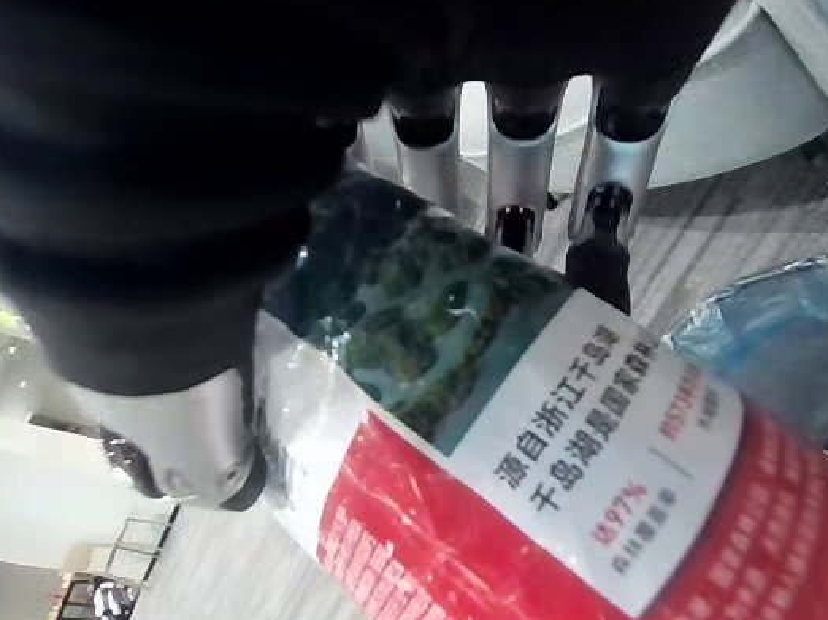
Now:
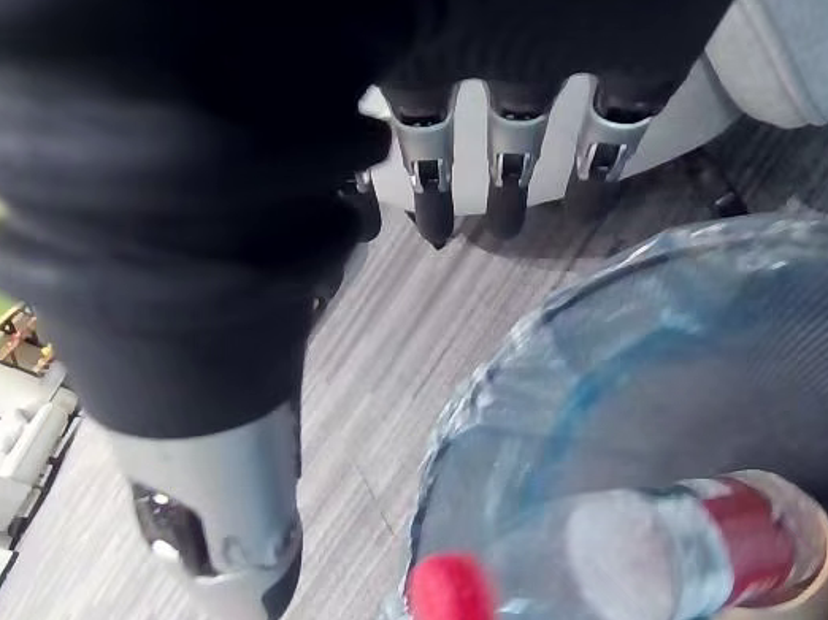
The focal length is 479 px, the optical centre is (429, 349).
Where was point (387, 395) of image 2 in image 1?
hidden
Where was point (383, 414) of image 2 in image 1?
hidden
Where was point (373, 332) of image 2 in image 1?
hidden
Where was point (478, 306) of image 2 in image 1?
hidden
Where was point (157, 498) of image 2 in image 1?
on the gripper
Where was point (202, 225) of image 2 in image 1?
on the gripper
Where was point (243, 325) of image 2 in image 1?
on the gripper
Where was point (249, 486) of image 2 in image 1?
on the gripper
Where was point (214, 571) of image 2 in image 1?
on the gripper
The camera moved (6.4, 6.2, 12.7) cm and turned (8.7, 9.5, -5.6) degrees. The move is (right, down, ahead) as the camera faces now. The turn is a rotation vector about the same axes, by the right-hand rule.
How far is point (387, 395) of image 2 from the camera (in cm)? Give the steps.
In image 1: hidden, so can't triangulate
Depth ≈ 84.6 cm
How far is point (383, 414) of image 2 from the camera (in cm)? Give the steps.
In image 1: hidden, so can't triangulate
Depth ≈ 82.8 cm
